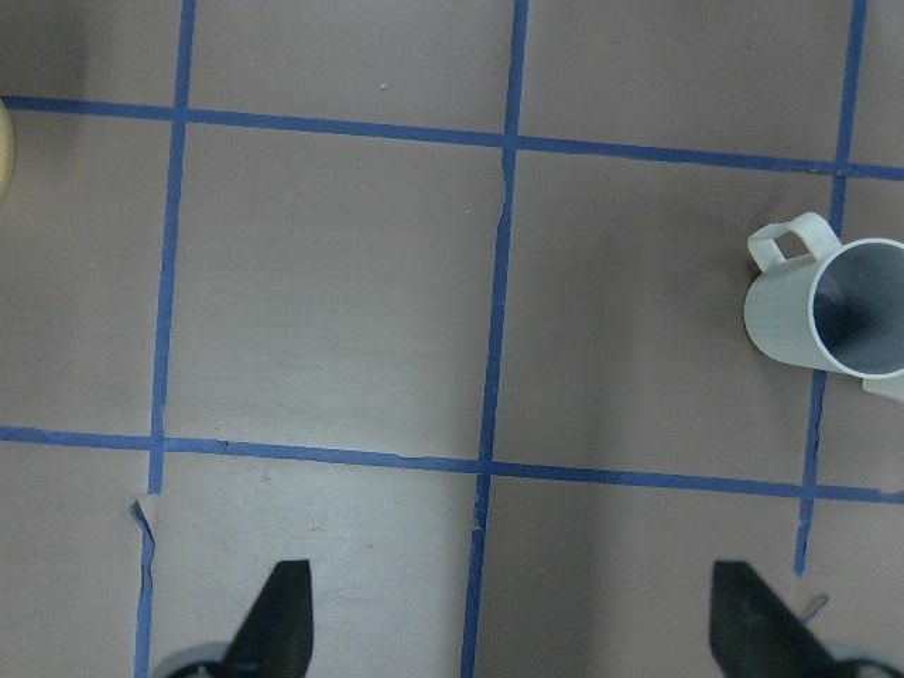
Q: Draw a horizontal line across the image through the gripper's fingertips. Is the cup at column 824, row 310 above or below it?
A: above
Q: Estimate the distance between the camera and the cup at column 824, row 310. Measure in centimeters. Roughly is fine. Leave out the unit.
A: 48
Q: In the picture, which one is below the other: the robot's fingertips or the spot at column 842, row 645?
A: the spot at column 842, row 645
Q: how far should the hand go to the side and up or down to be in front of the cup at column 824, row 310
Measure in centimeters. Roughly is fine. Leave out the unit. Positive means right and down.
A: [26, -4]
